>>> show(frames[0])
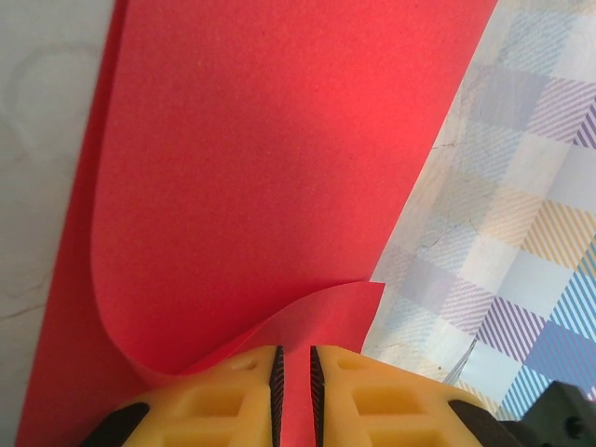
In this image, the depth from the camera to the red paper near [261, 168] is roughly 6.7 cm.
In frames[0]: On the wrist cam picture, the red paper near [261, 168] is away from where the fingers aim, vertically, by 5.2 cm up.
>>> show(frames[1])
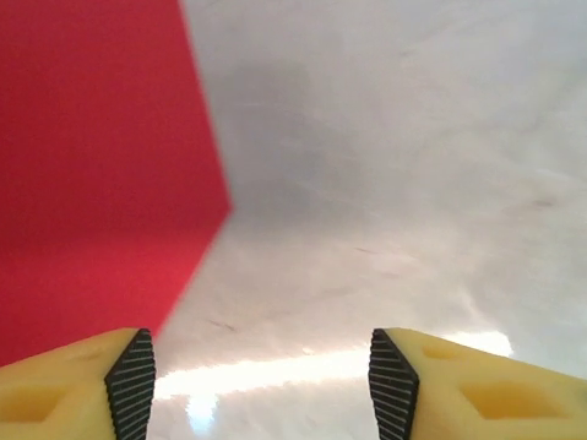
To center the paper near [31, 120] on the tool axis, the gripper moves 6.3 cm to the left and 2.7 cm up.
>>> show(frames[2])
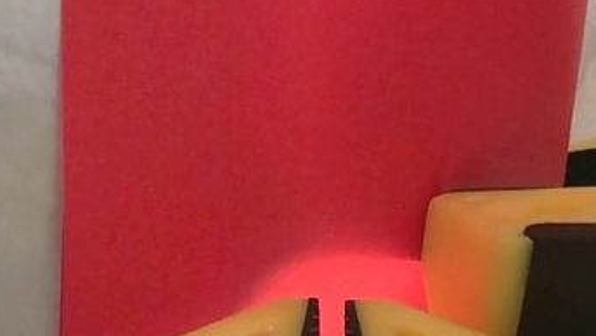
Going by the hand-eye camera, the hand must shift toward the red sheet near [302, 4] up.
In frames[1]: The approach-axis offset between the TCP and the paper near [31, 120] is 5.7 cm.
